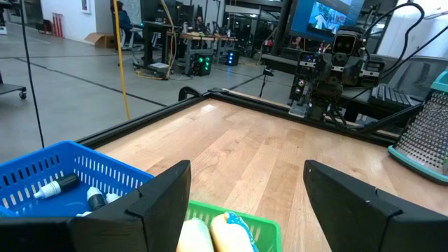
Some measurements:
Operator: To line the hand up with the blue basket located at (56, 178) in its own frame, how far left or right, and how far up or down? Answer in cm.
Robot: 23.7 cm left, 11.0 cm down
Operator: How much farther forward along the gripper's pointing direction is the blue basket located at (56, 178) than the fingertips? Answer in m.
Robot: 0.162 m
